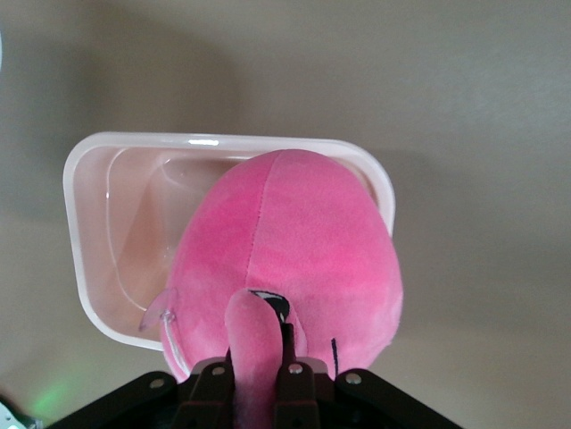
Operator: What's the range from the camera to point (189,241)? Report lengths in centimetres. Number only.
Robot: 19.2
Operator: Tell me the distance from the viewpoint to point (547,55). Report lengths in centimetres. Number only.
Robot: 35.6
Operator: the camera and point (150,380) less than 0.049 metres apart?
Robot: no
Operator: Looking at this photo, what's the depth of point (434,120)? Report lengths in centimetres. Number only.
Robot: 39.5
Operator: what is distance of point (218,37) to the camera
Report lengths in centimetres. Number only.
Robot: 41.8
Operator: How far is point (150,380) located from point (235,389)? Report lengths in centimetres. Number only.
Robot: 2.7
